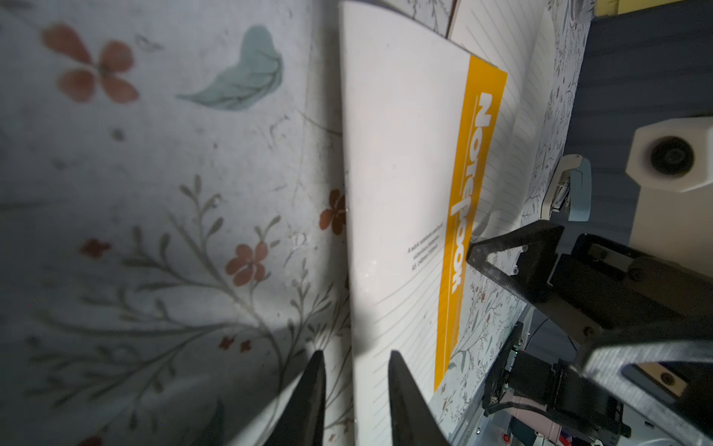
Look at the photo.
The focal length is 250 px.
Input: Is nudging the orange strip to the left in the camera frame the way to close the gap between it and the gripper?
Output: Yes.
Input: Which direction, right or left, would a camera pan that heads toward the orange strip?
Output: Right.
